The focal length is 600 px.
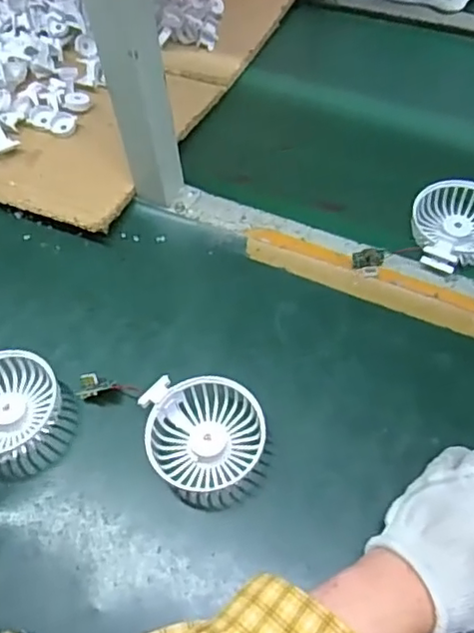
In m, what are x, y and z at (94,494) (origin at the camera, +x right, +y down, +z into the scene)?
(-0.109, 0.136, 0.471)

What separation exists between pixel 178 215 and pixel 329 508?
1.037 ft

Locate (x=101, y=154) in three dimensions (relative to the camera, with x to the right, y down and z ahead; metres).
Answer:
(-0.144, -0.173, 0.632)

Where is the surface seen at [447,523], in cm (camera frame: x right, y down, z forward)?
(13.0, 12.8, 37.7)

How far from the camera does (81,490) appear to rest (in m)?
0.474

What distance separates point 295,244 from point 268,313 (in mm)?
79

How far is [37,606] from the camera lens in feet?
1.411

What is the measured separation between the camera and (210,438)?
0.467m

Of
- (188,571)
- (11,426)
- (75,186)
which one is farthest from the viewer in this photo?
(75,186)

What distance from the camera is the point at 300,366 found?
1.694 ft

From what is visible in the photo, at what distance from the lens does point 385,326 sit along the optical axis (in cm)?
52.4

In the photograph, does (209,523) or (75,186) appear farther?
(75,186)

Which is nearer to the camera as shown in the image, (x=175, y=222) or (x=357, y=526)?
(x=357, y=526)

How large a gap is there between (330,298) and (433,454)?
0.161 m

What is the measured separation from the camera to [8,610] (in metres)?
0.430

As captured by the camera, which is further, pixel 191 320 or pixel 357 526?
pixel 191 320

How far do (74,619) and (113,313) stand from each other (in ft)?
0.827

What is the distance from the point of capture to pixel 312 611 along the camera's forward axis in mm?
357

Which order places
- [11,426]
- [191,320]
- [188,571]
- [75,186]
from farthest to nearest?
[75,186] > [191,320] > [11,426] > [188,571]

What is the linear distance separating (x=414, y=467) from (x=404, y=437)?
0.027 metres

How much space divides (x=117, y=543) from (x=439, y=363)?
0.289 metres

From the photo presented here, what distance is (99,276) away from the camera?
58.4cm

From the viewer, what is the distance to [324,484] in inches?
18.25
